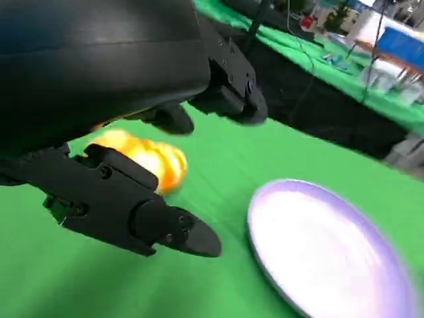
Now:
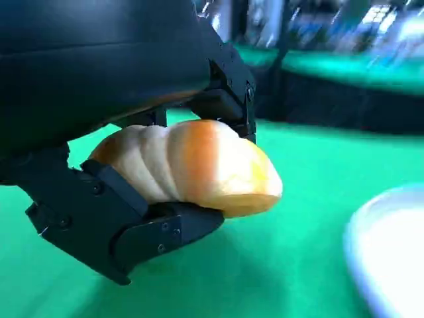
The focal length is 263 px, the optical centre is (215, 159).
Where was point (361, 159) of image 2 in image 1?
[280, 150]
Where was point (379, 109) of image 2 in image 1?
[314, 103]
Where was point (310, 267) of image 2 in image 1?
[226, 217]
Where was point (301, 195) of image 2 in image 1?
[233, 171]
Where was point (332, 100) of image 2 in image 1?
[282, 84]
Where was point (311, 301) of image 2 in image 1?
[222, 234]
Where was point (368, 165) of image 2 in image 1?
[282, 156]
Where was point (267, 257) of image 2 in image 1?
[204, 207]
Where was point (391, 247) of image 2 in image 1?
[270, 214]
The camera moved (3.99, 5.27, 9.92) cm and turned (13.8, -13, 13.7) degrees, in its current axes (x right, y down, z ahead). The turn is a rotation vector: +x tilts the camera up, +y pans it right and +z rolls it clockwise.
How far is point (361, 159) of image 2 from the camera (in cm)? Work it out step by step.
Same point in image 1: (280, 150)
Lens distortion: small
With the camera's turn undone = (280, 150) rotated by (-13.8, 13, -13.7) degrees = (353, 191)
Parallax in y = 191 − 159 = 32 px
Pixels from centre = 191 − 159 = 32 px
Depth = (focal length × move down − pixels from centre × move ahead) ÷ parallax = (263 × 5.27 − 32 × 9.92) ÷ 32 = (1386.01 − 317.44) ÷ 32 = 1068.57 ÷ 32 = 33.4 cm
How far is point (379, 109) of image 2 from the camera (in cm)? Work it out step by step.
Same point in image 1: (314, 103)
Lens distortion: small
With the camera's turn undone = (314, 103) rotated by (-13.8, 13, -13.7) degrees = (374, 133)
Parallax in y = 133 − 109 = 24 px
Pixels from centre = 133 − 159 = -26 px
Depth = (focal length × move down − pixels from centre × move ahead) ÷ parallax = (263 × 5.27 − (-26) × 9.92) ÷ 24 = (1386.01 − (-257.92)) ÷ 24 = 1643.93 ÷ 24 = 68.5 cm
